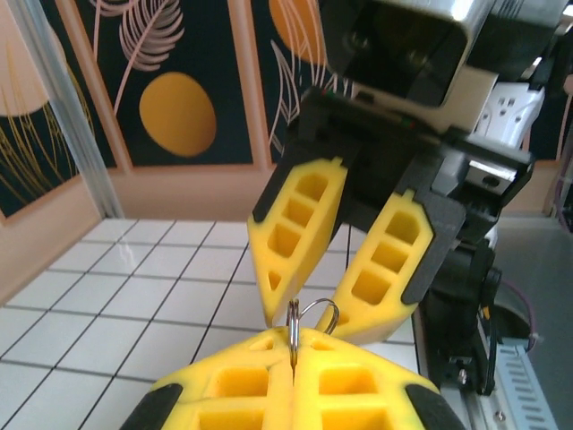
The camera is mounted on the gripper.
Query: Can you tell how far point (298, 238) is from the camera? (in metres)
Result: About 0.132 m
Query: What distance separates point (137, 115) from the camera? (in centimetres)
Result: About 78.2 cm
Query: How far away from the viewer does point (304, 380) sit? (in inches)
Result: About 2.6 in
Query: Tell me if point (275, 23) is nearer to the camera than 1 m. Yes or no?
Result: Yes
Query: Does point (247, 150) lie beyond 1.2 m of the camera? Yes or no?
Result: No
